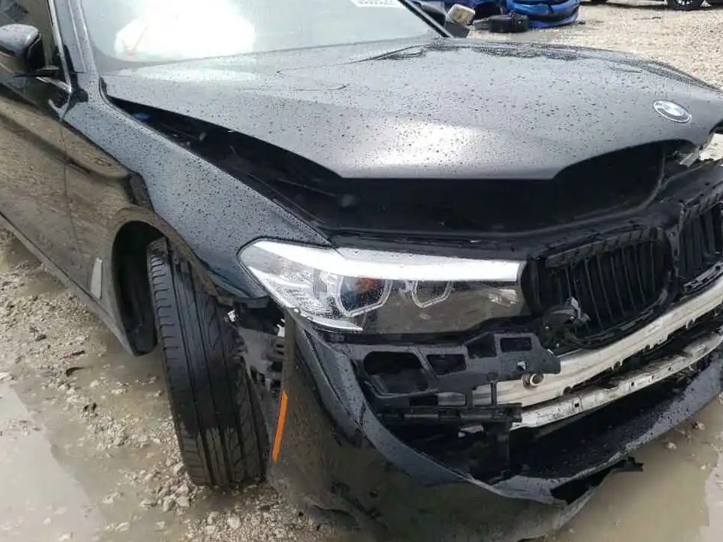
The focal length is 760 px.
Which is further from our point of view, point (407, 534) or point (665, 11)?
point (665, 11)

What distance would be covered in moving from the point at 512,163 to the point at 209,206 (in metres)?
0.75

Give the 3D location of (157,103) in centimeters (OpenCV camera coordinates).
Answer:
(-62, -50, 226)

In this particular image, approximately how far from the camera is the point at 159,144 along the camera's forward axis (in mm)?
2156

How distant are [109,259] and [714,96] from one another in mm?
1921

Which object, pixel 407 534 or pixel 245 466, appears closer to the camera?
pixel 407 534

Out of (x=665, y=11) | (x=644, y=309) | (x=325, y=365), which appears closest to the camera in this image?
(x=325, y=365)

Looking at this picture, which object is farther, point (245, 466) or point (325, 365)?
point (245, 466)

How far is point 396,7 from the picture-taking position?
11.2 ft

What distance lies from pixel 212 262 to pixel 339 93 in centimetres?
64

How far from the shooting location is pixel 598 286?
6.19 ft

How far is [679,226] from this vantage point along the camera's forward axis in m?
2.00

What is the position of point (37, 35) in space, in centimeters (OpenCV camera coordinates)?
(-113, -82, 260)

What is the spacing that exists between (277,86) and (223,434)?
102 cm

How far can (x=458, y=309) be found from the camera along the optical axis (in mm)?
1696

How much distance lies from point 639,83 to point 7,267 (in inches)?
132

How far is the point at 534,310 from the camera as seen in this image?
68.7 inches

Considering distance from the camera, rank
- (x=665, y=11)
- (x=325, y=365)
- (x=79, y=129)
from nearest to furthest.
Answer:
(x=325, y=365) < (x=79, y=129) < (x=665, y=11)

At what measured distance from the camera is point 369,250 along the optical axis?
1697 millimetres

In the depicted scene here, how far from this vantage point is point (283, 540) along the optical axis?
2196 millimetres

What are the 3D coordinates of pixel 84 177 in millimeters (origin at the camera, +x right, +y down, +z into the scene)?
(-911, -308, 2472)

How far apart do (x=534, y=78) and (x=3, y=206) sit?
2548 millimetres

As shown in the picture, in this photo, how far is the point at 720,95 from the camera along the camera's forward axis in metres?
2.30
